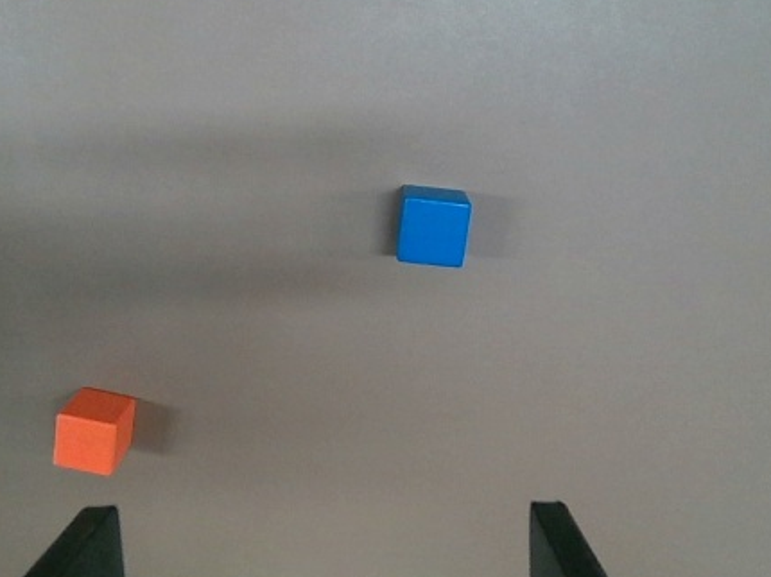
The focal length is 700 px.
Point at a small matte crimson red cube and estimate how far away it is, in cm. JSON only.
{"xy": [94, 425], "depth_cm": 56.5}
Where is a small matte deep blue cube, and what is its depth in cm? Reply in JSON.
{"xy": [433, 214], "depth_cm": 51.0}
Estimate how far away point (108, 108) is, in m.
0.539
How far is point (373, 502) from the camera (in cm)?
63.6
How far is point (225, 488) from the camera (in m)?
0.636
